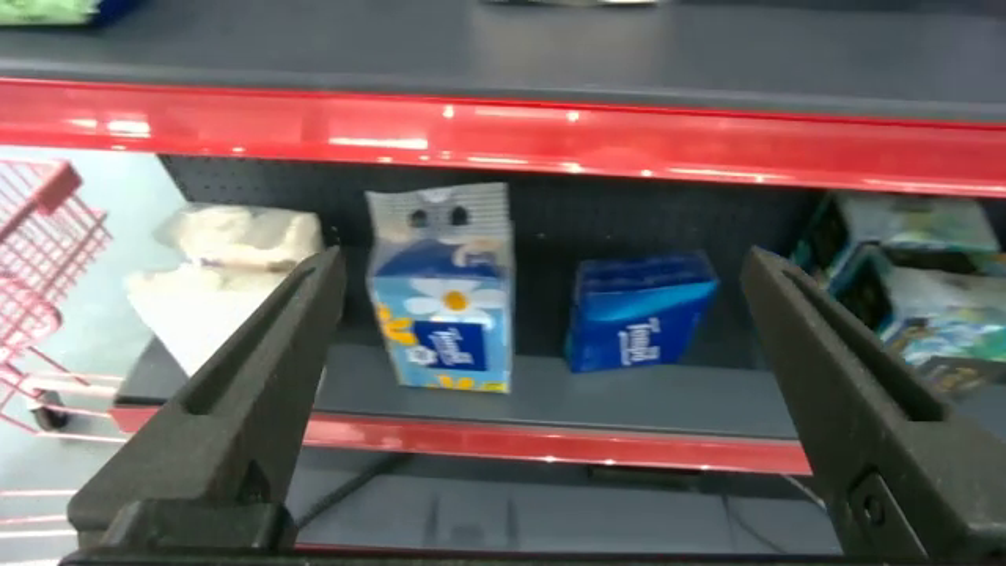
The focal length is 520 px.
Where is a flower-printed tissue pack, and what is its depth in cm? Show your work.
Pixel: (442, 258)
Opposite edges: (370, 290), (511, 288)
Apparent size = sqrt((511 - 370)^2 + (290 - 288)^2) = 141 px
Actual size: about 14.0 cm
Depth = focal length * actual size / apparent size = 520 * 14.0 / 141 = 51.6 cm
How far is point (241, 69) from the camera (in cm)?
30.9
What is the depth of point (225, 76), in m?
0.308
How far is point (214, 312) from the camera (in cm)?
53.1
